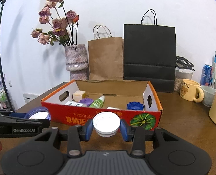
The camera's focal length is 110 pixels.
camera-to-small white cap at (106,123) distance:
13.5 centimetres.
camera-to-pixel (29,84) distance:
92.1 centimetres.
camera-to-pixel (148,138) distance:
8.8 centimetres.
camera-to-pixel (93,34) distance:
60.0 centimetres.
